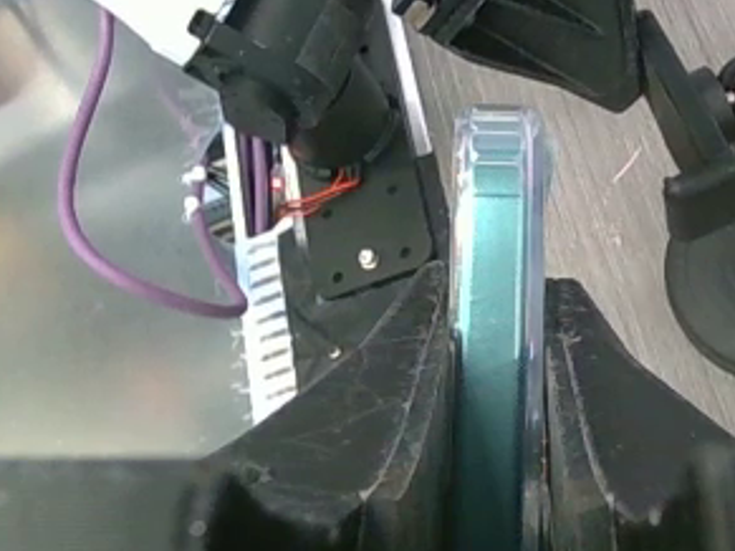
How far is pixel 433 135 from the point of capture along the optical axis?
565 millimetres

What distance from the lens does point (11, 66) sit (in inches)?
28.66

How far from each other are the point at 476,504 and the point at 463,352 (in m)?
0.016

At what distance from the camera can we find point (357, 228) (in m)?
0.553

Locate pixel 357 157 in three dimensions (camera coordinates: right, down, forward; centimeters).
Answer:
(-0.5, -6.5, 55.3)

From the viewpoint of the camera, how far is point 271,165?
615 mm

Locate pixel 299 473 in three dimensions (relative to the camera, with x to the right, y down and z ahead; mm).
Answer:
(-5, 15, 77)

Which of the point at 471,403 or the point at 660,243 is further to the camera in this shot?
the point at 660,243

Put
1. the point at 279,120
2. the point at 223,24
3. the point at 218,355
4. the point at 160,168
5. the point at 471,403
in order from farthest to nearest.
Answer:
1. the point at 160,168
2. the point at 218,355
3. the point at 279,120
4. the point at 223,24
5. the point at 471,403

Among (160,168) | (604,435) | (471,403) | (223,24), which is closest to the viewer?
(604,435)

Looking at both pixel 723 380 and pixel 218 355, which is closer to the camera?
pixel 723 380

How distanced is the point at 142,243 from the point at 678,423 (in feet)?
1.834

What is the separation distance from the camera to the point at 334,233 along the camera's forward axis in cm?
55.8

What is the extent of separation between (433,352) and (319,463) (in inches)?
1.23

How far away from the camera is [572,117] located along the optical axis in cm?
53.0

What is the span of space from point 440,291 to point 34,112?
0.625 metres

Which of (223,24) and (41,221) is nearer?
(223,24)

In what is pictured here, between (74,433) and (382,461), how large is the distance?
54.0cm

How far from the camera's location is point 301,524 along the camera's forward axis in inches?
1.73

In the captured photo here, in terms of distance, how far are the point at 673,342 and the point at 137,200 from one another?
1.123 feet

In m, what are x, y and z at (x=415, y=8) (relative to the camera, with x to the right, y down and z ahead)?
(0.014, -0.076, 0.278)

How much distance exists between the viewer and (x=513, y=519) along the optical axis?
0.347 ft

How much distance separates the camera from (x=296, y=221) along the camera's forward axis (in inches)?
22.58
